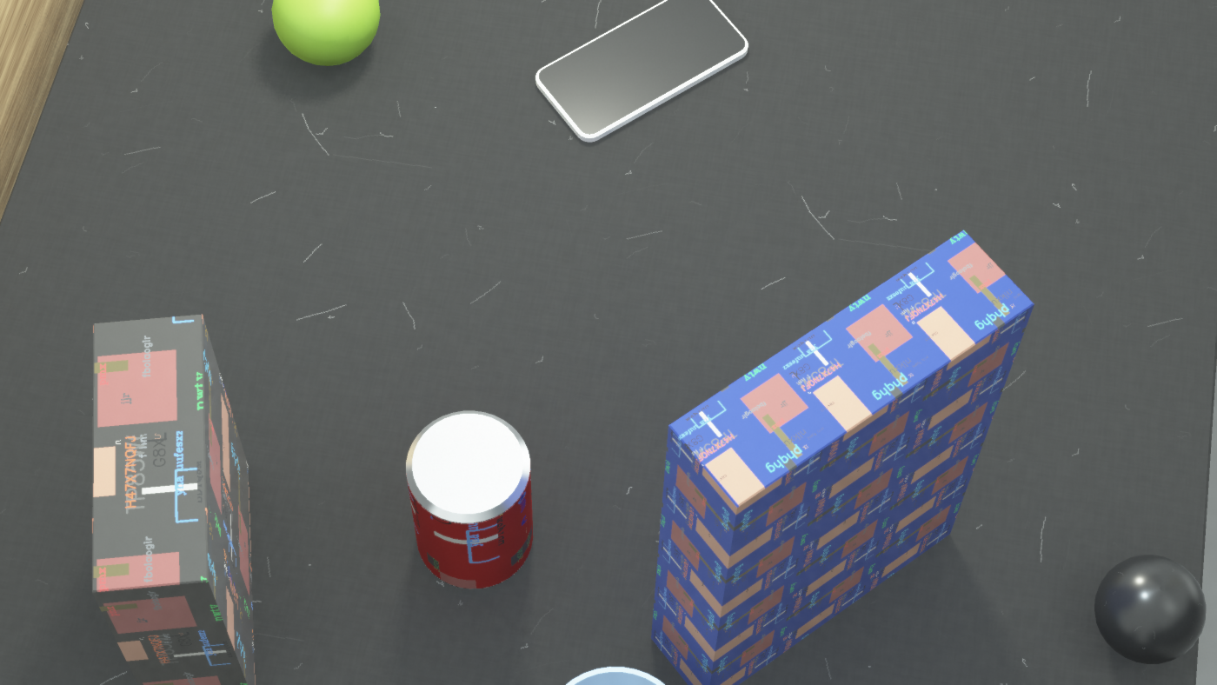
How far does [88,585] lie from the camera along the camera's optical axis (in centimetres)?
139.2

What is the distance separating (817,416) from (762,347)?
36.0 centimetres

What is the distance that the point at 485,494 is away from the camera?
1.305 m

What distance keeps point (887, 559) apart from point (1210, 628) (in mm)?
1061

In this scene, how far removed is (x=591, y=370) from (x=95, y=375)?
0.361m

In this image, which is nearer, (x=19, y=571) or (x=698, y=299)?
(x=19, y=571)

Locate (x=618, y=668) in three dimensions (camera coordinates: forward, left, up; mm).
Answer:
(1279, -6, -188)

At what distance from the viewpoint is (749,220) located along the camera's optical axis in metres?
1.528

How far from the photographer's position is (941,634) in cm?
138.4

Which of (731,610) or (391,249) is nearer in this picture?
(731,610)

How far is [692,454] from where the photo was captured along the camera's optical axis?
1.111 meters

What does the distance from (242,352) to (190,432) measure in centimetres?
25.7

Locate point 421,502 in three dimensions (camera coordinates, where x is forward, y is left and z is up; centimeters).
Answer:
(130.6, 11.0, -9.4)

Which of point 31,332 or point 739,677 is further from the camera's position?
point 31,332

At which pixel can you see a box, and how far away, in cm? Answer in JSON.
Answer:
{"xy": [169, 506], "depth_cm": 119.9}

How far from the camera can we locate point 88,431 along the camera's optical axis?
1.444 metres

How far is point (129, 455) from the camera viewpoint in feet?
3.980

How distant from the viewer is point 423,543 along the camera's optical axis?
136.3cm
